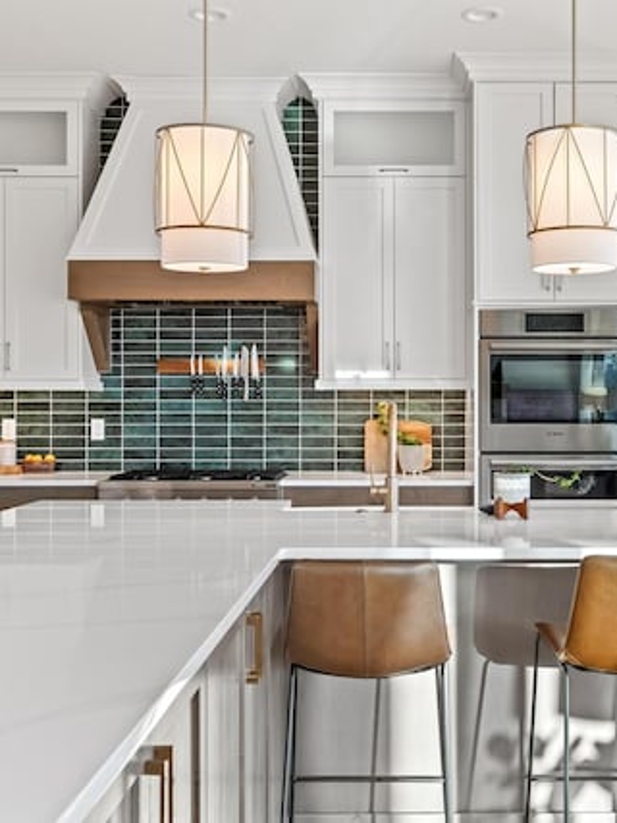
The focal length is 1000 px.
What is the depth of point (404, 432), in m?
5.273
